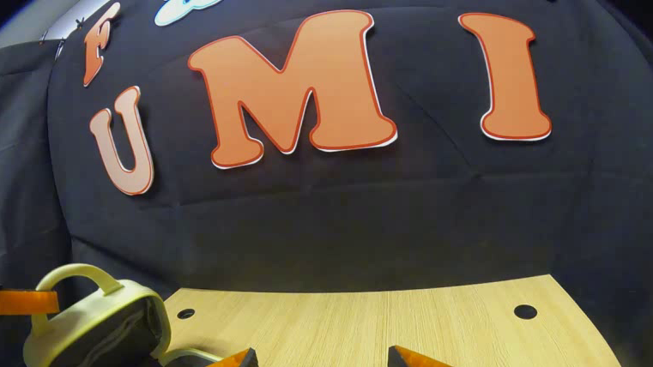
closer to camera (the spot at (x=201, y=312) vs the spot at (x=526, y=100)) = The spot at (x=526, y=100)
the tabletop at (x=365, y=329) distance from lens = 0.458 m
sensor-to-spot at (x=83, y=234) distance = 0.669 m
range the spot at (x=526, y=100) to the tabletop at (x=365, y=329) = 0.582 m
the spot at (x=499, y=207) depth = 0.452 m
